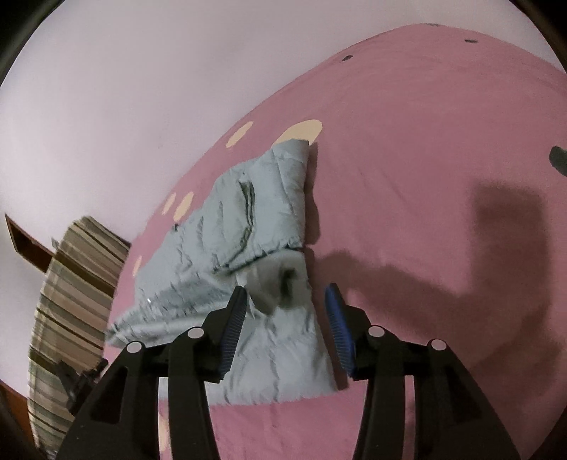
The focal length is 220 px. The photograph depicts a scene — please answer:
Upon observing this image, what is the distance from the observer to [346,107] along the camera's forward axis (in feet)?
0.980

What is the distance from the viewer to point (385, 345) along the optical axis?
0.221 feet

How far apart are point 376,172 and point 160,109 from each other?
31.96 inches

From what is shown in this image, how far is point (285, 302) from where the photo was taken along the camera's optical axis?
0.170 meters

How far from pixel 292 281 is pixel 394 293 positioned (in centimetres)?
8.2

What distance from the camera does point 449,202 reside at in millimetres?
134

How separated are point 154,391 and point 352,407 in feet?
0.385

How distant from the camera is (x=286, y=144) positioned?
0.272 meters

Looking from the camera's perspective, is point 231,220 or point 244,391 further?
point 231,220

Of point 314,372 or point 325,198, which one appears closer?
point 314,372

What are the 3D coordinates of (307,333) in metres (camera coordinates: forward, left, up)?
(0.146, -0.014, -0.069)

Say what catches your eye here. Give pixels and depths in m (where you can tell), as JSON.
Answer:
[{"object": "garment", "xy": [226, 255]}, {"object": "pink cover", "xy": [425, 141], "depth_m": 0.173}]

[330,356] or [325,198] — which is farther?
[325,198]

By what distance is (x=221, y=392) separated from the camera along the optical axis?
0.162 metres

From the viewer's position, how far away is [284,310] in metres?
0.167

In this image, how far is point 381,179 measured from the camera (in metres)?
0.189

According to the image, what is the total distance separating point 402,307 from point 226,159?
533 millimetres

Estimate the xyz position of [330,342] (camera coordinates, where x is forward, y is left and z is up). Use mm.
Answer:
(143, -31, -76)
